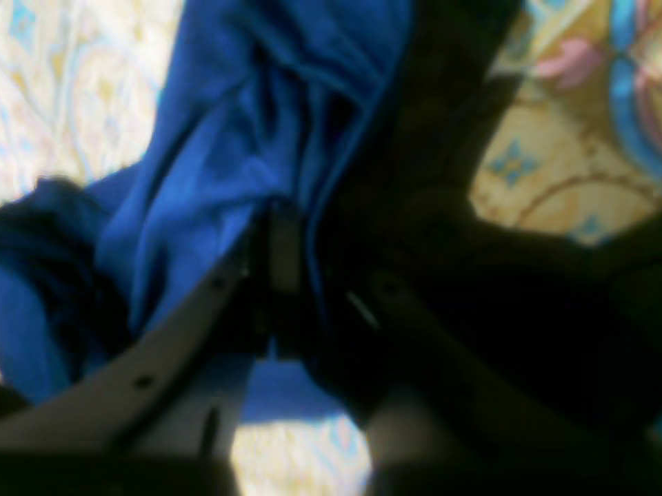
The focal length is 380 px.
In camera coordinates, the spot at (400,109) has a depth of 11 centimetres.
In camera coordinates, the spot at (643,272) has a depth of 10 centimetres.
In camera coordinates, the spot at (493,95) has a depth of 11 centimetres.
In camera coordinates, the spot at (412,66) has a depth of 11 centimetres.
